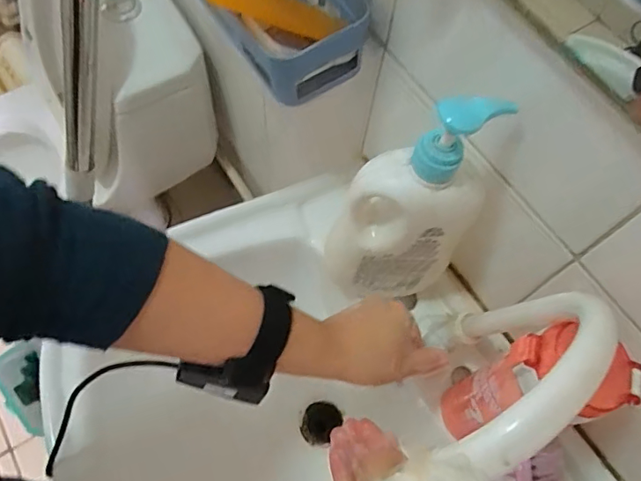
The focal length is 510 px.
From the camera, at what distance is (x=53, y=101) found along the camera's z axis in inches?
45.61

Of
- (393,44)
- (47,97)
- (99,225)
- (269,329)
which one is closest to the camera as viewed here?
(99,225)

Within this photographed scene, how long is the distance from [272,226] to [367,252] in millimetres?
167

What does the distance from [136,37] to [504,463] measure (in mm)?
969

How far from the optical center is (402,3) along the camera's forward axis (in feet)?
1.408

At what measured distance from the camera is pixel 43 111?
1.169 m

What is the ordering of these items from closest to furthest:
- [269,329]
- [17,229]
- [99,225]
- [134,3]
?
[17,229] → [99,225] → [269,329] → [134,3]

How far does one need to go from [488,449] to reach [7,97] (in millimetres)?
1260

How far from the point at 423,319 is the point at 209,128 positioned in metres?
0.654

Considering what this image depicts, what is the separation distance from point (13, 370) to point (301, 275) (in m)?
0.619

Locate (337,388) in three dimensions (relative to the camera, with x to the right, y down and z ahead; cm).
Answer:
(2.2, 18.6, 64.1)

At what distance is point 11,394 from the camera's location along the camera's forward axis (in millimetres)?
880

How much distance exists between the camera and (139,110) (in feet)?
2.999

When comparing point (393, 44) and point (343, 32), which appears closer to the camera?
point (343, 32)

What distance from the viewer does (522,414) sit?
0.237m

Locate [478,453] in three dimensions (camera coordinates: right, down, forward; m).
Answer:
(0.073, 0.098, 0.234)

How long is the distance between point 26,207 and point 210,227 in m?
0.321

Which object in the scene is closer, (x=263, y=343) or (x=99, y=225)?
(x=99, y=225)

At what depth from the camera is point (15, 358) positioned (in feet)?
2.927

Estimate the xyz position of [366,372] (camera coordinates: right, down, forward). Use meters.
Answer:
(0.034, 0.096, 0.374)

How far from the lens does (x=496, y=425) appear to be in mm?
239

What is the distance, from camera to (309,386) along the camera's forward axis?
0.637 m
